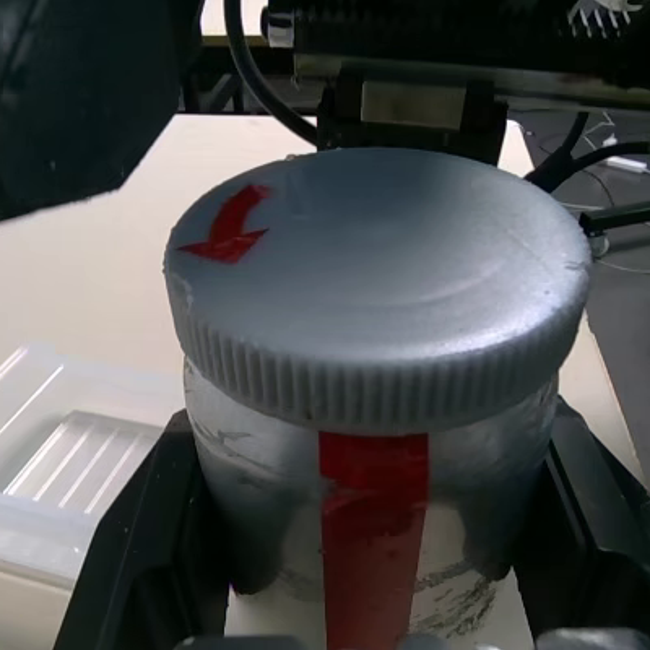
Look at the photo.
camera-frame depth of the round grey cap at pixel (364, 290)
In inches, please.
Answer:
2.9 inches
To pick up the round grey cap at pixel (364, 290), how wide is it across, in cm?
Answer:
4.8 centimeters
